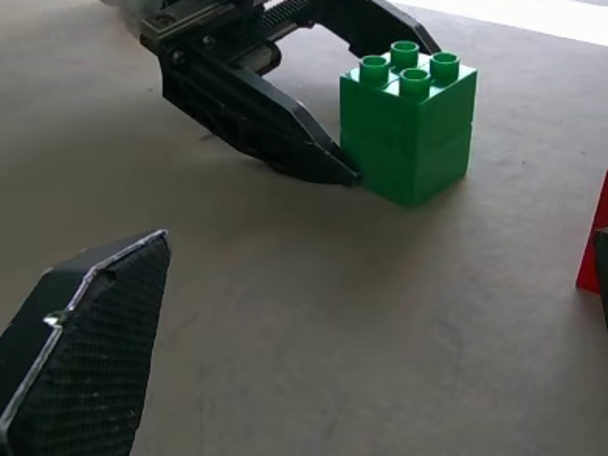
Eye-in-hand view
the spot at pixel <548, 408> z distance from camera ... 5.8 inches
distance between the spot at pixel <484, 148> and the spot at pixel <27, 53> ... 9.8 inches
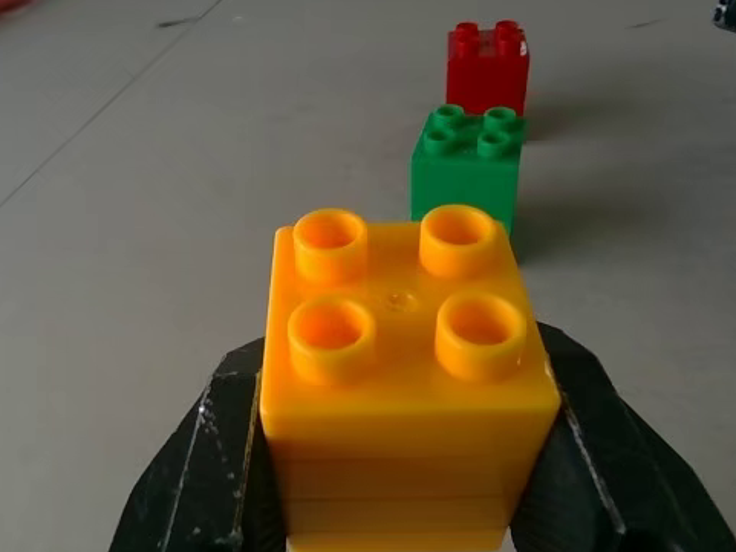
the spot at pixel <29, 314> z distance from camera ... 7.6 inches
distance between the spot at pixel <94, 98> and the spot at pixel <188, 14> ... 5.6 inches
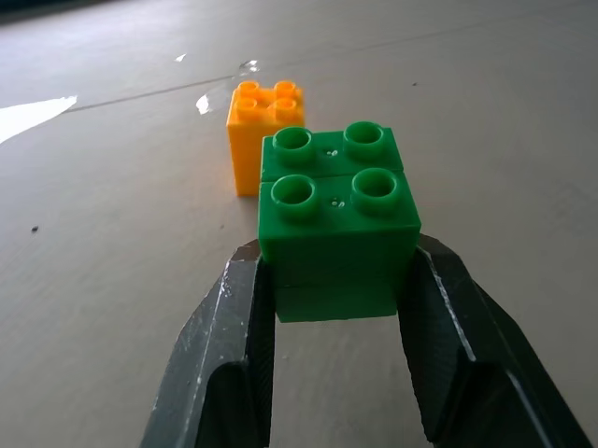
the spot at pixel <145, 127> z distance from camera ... 8.6 inches
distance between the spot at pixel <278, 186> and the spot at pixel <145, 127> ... 6.8 inches
